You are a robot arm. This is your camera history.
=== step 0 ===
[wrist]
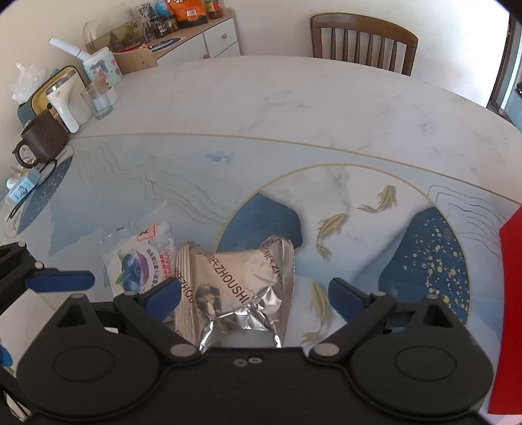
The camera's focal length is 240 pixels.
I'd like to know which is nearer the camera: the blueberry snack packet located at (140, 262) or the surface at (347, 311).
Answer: the surface at (347, 311)
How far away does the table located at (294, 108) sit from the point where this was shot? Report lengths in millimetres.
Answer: 321 millimetres
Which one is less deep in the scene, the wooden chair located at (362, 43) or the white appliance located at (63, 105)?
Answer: the white appliance
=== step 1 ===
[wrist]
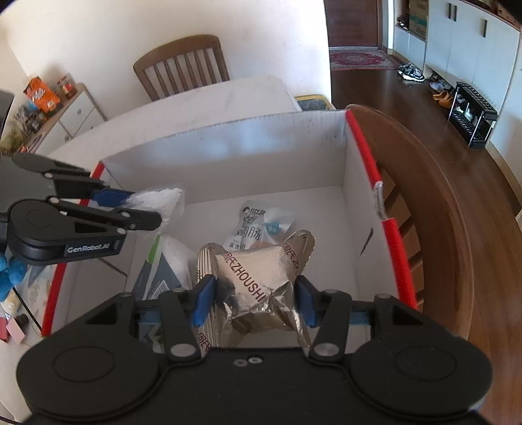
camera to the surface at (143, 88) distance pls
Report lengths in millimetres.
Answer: 1042 millimetres
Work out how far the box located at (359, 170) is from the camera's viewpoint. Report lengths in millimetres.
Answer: 178 millimetres
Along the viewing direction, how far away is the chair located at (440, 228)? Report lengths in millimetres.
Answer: 207 millimetres
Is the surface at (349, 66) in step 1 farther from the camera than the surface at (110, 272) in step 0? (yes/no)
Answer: yes
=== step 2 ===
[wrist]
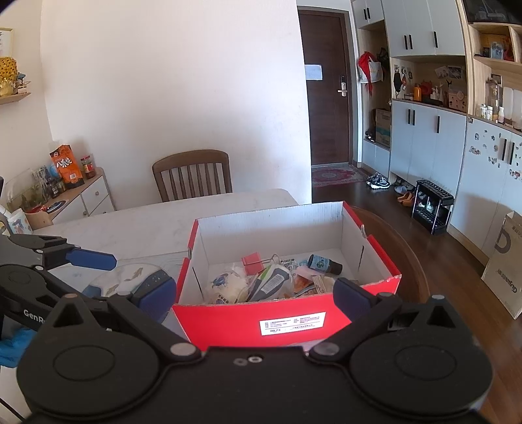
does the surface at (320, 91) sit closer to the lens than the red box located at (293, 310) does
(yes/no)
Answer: no
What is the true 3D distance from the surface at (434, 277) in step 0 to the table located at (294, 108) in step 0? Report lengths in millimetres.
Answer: 282 millimetres
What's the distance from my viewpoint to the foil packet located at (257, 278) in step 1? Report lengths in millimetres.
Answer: 133 millimetres
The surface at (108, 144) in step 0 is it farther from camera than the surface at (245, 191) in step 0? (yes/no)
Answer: yes
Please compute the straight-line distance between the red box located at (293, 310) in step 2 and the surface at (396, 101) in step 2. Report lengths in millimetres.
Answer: 2522 millimetres
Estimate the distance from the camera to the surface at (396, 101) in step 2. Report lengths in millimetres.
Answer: 1916 millimetres
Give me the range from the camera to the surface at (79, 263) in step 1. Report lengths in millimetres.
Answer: 195 millimetres
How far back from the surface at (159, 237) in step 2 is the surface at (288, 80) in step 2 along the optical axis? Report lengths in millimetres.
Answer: 582 millimetres
